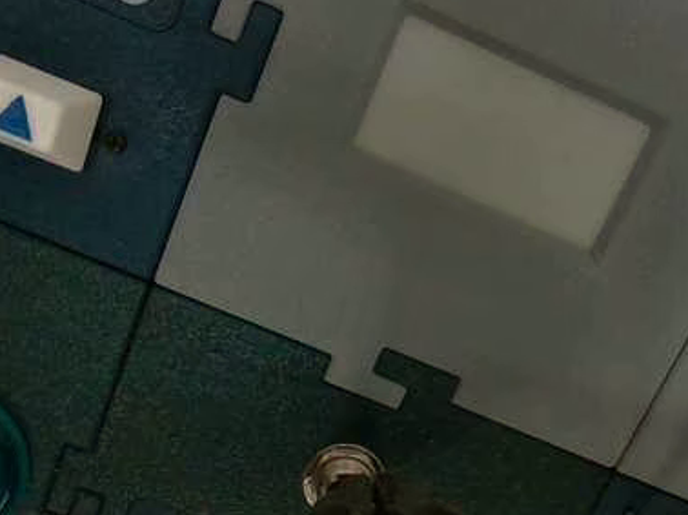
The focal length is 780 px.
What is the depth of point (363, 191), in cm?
14.6
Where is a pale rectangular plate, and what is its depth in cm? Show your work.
Location: (503, 130)
Edge pixels: (377, 78), (620, 190)
Size in the image = sqrt((620 - 377)**2 + (190 - 78)**2) = 268 px
Actual size ~ 5.0 cm
Depth = focal length * actual size / size in the image = 780 * 5.0 / 268 = 14.6 cm
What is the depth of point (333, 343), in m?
0.15
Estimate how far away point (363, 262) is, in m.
0.15
